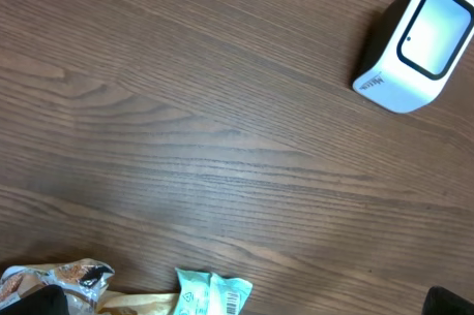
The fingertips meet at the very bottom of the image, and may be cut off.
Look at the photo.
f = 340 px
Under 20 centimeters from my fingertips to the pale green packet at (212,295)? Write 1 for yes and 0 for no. 0
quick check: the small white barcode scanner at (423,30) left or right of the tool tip right
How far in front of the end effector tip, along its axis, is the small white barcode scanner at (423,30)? about 33.2 centimeters
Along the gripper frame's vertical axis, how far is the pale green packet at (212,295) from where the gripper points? down 16.3 centimeters
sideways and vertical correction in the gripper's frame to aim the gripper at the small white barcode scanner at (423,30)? right 20.1 centimeters, then up 6.6 centimeters
